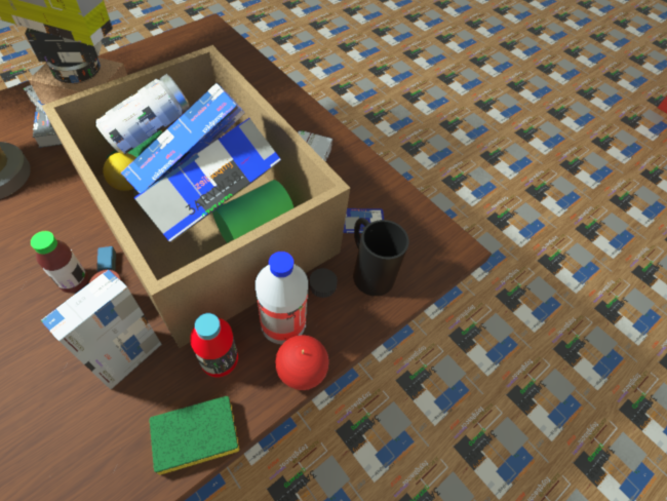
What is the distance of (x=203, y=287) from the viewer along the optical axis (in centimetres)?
61.2

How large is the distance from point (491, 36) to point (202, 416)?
7.469ft

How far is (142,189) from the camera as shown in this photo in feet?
2.094

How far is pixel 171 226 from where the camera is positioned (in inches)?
25.40

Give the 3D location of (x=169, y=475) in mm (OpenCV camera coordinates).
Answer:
(-210, 288, 603)

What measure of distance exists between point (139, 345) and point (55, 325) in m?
0.146

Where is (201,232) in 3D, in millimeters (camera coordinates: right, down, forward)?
(-228, -31, 803)

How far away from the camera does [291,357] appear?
0.631 meters

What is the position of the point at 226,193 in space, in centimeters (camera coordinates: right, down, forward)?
(-15.5, -8.2, 66.8)

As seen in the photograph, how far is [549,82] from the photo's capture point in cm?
210.5

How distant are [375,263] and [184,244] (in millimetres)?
330

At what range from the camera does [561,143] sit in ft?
6.214

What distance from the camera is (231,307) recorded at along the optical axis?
70.2 centimetres

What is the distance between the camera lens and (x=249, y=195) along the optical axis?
74.5 cm

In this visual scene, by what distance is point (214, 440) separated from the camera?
60.7cm
